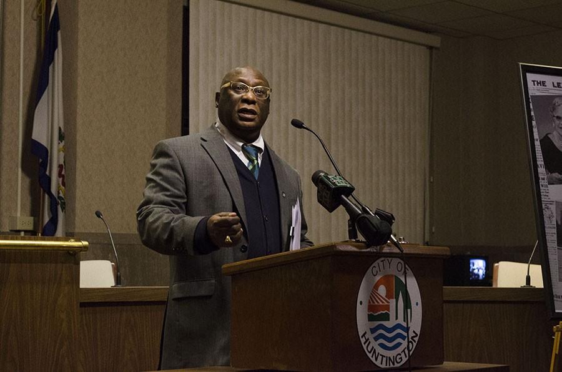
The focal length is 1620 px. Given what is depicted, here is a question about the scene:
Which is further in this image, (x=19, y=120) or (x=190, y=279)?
(x=19, y=120)

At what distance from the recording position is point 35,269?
4747mm

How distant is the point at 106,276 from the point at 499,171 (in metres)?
8.29

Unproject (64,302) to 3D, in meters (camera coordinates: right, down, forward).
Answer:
(-0.65, 0.35, 4.87)

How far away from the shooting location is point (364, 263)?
3190 mm

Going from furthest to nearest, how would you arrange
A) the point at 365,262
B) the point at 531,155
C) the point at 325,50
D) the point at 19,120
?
the point at 325,50
the point at 19,120
the point at 531,155
the point at 365,262

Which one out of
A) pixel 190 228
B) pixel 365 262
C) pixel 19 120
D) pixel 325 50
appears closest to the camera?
pixel 365 262

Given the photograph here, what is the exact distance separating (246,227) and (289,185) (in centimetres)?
42

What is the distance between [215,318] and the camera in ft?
14.4

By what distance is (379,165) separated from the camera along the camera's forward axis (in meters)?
14.5

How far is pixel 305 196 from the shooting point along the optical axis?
13.4m

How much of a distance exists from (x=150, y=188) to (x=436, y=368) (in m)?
1.40

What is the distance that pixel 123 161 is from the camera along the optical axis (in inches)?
458

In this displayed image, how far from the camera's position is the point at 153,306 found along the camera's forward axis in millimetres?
6298

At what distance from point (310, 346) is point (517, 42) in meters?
12.8

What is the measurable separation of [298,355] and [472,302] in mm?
2980

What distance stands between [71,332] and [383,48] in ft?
32.6

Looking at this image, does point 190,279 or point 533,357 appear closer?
point 190,279

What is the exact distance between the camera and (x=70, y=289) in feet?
16.0

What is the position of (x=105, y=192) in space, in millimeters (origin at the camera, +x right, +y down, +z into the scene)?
(-1235, 46, 11441)

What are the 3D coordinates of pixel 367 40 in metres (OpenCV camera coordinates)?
(0.77, -1.29, 14.37)

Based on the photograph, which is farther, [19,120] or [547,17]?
[547,17]

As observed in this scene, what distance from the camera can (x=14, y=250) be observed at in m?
4.68
